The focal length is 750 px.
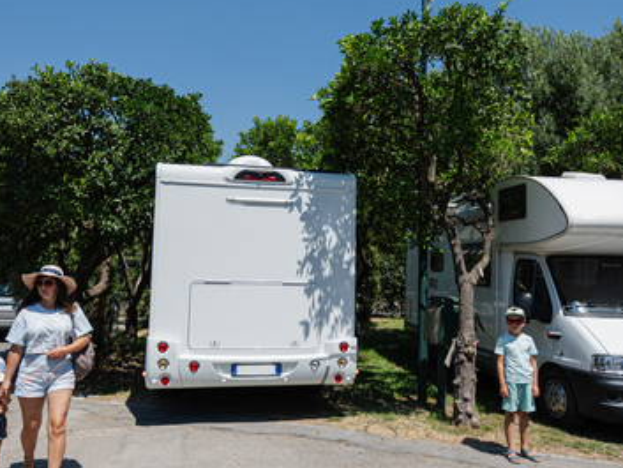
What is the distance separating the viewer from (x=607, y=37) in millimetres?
26623

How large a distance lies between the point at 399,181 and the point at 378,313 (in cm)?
1765

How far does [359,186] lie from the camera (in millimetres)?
10069

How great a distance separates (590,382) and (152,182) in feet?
20.8

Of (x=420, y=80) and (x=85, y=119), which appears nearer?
(x=420, y=80)

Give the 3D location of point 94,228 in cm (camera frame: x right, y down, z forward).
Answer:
(-323, -11, 1195)

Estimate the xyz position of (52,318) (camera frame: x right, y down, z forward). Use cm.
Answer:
(-192, 62, 608)

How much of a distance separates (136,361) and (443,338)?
660cm

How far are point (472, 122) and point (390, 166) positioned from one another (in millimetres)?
1338

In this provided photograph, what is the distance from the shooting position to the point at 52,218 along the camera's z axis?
10.8 m

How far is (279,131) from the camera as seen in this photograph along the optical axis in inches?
730

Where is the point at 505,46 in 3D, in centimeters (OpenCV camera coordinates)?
(229, -221, 856)

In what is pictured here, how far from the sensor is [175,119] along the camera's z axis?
36.7 ft

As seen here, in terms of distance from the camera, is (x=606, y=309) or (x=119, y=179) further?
(x=119, y=179)

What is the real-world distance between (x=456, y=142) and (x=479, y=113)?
0.53 metres

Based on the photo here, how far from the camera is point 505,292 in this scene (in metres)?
9.84

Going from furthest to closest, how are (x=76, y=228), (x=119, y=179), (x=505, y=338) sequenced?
(x=76, y=228) → (x=119, y=179) → (x=505, y=338)

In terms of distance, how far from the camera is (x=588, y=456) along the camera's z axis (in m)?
7.52

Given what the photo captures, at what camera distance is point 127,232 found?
34.8ft

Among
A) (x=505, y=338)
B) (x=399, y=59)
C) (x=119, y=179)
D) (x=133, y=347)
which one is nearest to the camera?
(x=505, y=338)

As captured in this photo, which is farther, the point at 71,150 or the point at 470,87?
the point at 71,150

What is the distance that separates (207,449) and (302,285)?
201 cm

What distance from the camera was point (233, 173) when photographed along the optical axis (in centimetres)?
870
